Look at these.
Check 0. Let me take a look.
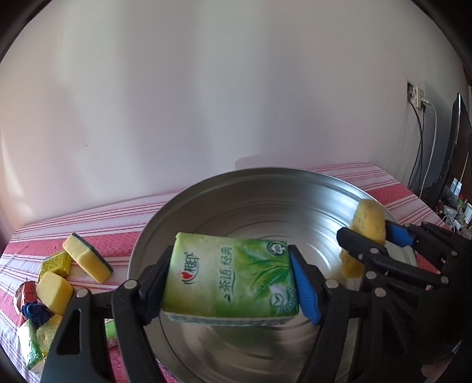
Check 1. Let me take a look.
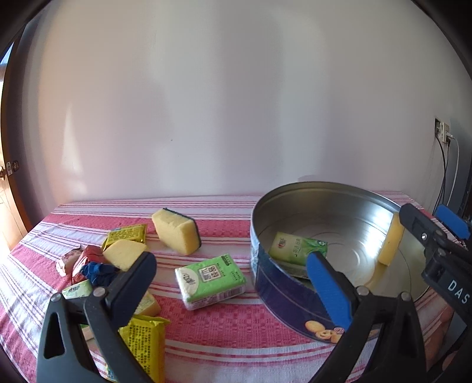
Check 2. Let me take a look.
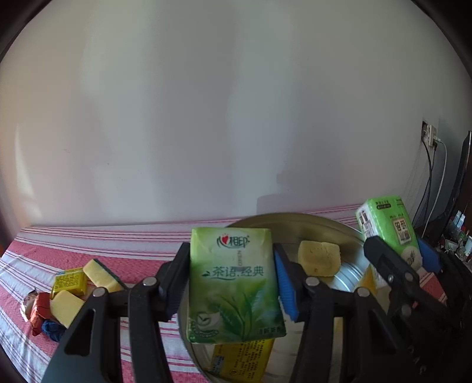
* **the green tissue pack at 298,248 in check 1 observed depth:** 194 mm.
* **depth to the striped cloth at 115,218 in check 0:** 301 mm.
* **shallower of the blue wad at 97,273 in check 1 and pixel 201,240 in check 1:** The blue wad at 97,273 in check 1.
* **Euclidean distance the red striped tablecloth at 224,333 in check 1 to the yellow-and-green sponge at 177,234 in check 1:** 132 mm.
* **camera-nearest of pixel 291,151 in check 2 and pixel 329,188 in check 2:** Pixel 291,151 in check 2.
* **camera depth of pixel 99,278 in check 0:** 179 mm.
